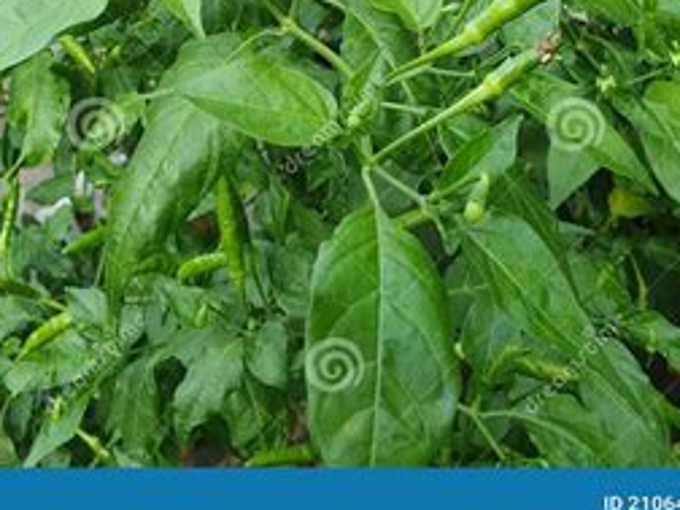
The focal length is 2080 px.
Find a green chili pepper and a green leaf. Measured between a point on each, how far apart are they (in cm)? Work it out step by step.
Green chili pepper: pixel (524, 1), depth ≈ 55.7 cm
Green leaf: pixel (379, 349), depth ≈ 53.3 cm
Offset in the image plane ≈ 9.8 cm
Depth offset = 55.7 - 53.3 = 2.4 cm
Straight-line distance = sqrt(offset in the image plane^2 + depth offset^2) = sqrt(9.8^2 + 2.4^2) = 10.1 cm
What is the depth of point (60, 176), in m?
0.80
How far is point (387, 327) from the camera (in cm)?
53.6
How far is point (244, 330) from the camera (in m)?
0.68
